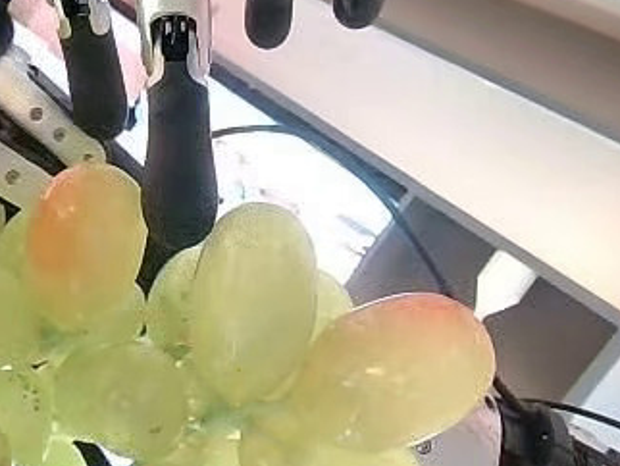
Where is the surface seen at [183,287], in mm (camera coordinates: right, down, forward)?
(-27, 12, 128)

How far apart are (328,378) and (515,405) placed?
0.195m

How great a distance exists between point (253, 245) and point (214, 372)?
2.6 cm

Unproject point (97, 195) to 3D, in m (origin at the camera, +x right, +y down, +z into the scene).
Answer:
(-0.045, -0.008, 0.124)

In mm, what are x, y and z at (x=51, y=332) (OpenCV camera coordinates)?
(-54, 21, 124)

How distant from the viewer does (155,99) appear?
117 millimetres

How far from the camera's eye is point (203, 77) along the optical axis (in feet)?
0.398

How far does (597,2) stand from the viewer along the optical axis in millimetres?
1418

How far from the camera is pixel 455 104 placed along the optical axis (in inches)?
59.89

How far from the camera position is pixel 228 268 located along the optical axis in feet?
0.399

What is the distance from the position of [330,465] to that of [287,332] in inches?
1.11

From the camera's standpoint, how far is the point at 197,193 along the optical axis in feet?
0.367

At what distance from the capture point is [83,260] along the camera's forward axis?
12.2 cm

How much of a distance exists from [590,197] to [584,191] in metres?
0.016

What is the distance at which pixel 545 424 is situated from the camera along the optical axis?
294 mm

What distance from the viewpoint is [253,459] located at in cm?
13.0

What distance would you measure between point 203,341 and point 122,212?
3.2cm
